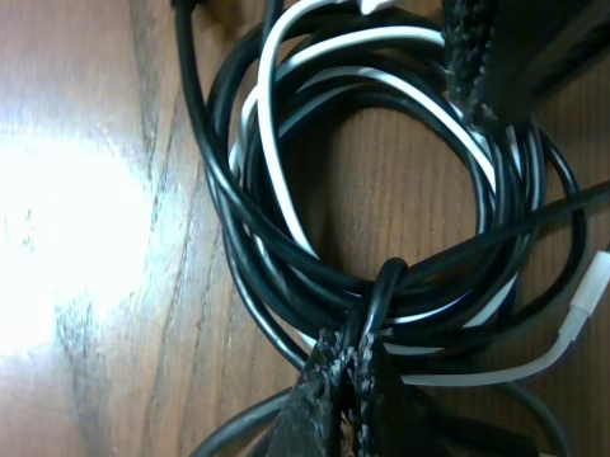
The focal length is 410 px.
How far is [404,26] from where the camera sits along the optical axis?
0.128m

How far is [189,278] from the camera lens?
0.133 m

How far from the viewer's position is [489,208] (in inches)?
4.99

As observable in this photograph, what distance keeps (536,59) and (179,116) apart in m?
0.108

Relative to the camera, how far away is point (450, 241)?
0.137 m

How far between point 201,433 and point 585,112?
0.173 meters

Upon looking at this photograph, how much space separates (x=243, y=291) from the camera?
125 mm

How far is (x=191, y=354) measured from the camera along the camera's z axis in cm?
13.1

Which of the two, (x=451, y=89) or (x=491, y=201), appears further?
(x=491, y=201)

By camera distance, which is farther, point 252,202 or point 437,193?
point 437,193

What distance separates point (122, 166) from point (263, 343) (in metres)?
0.072

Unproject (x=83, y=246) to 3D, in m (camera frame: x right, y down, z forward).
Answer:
(-0.068, 0.006, 0.134)

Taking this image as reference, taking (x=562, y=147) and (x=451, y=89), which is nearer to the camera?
(x=451, y=89)

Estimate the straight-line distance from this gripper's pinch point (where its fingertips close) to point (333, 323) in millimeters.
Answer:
21

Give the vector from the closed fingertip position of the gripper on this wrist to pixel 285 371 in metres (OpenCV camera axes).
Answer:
(-0.014, 0.011, 0.036)

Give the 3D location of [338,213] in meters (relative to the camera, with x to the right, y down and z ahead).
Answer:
(0.012, -0.005, 0.137)

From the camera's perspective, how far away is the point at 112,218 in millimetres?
135

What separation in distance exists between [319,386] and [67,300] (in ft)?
0.308

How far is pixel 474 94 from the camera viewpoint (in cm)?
9.5

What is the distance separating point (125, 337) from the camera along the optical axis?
0.131 meters

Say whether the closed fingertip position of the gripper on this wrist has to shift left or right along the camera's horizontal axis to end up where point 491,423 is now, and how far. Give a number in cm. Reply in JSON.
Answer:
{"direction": "right", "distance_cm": 5.3}

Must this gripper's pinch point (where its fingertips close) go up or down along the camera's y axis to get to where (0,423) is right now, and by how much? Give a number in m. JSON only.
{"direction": "down", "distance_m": 0.022}

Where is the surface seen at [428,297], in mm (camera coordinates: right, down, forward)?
(36, 20, 117)

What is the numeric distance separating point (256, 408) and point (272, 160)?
75 mm
